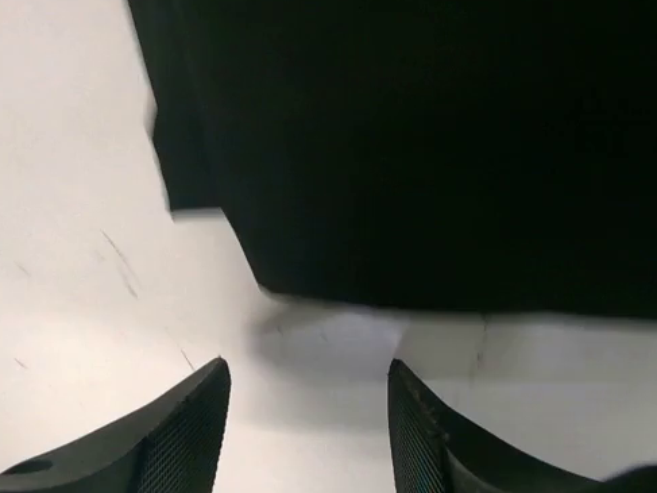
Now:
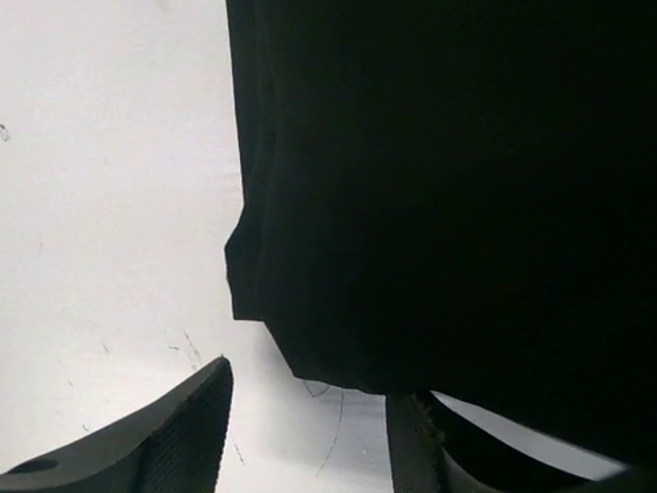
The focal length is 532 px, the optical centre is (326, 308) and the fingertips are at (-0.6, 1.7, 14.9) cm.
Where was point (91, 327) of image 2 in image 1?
[0, 248]
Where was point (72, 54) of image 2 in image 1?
out of view
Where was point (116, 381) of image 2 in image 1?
[44, 306]
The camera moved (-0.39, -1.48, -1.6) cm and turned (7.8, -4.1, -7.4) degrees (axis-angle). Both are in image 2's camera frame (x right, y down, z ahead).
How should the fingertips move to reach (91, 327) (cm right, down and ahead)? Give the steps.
Match in image 1: (0, 248)
Lens distortion: small
With the camera's turn undone = (0, 248) rotated by (-7.8, 4.1, 7.4) degrees = (59, 284)
Parallax in y = 284 − 327 = -43 px
Pixels from centre = 284 − 308 = -24 px
Depth = (focal length × move down − pixels from centre × move ahead) / parallax = (532 × (-1.48) − (-24) × (-1.6)) / (-43) = (-787.36 − 38.4) / (-43) = -825.76 / (-43) = 19.2 cm
Right of the camera = (x − centre x) × depth / focal length = (91 − 326) × 19.2 / 532 = -8.5 cm
Down from the camera = (y − centre y) × depth / focal length = (327 − 308) × 19.2 / 532 = 0.7 cm
Offset = (right, down, depth) − fingertips = (-8.5, 0.7, 19.2) − (-0.6, 1.7, 14.9) = (-7.9, -1.0, 4.3) cm
Is that point where the fingertips would close? no
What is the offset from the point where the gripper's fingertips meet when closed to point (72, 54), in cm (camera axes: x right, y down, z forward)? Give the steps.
Match in image 1: out of view, so can't triangulate
Estimated depth ≈ 15.7 cm
Right of the camera = (x − centre x) × depth / focal length = (72 − 326) × 15.7 / 532 = -7.5 cm
Down from the camera = (y − centre y) × depth / focal length = (54 − 308) × 15.7 / 532 = -7.5 cm
Offset = (right, down, depth) − fingertips = (-7.5, -7.5, 15.7) − (-0.6, 1.7, 14.9) = (-6.9, -9.2, 0.8) cm
Is that point where the fingertips would close? no
